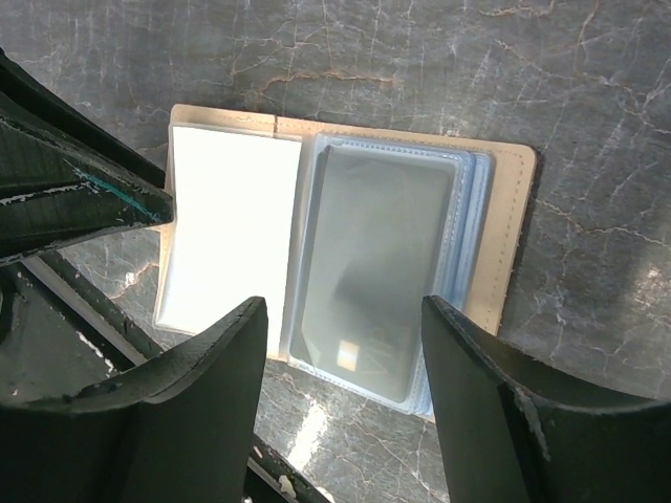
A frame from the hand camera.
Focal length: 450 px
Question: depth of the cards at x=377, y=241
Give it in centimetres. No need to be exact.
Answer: Around 16 centimetres.

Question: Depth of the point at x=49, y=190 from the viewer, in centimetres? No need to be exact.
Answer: The point at x=49, y=190 sits about 17 centimetres away.

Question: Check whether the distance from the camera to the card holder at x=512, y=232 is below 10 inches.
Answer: Yep.

